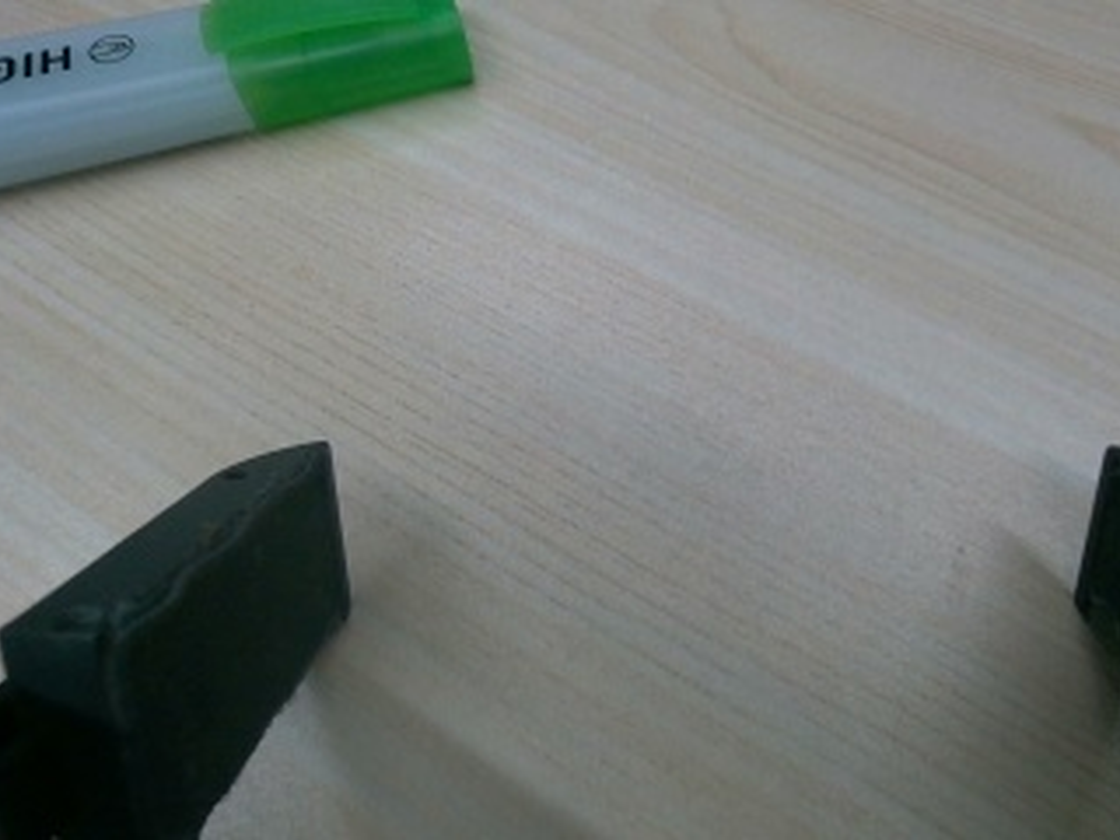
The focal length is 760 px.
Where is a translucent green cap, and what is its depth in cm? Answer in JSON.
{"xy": [327, 57], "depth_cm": 12.8}
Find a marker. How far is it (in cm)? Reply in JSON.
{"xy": [40, 106], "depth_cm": 12.1}
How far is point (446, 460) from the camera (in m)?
0.108
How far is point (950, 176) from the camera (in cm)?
13.1
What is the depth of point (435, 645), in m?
0.096
